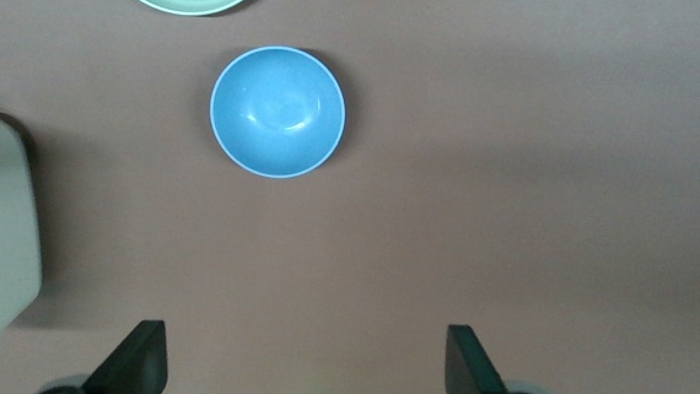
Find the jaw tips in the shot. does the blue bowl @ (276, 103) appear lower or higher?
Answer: Higher
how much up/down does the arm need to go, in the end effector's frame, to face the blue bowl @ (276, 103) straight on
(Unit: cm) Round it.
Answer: Up 10 cm
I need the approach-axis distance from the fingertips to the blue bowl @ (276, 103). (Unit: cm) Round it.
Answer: 37 cm
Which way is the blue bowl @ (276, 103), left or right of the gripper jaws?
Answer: Left
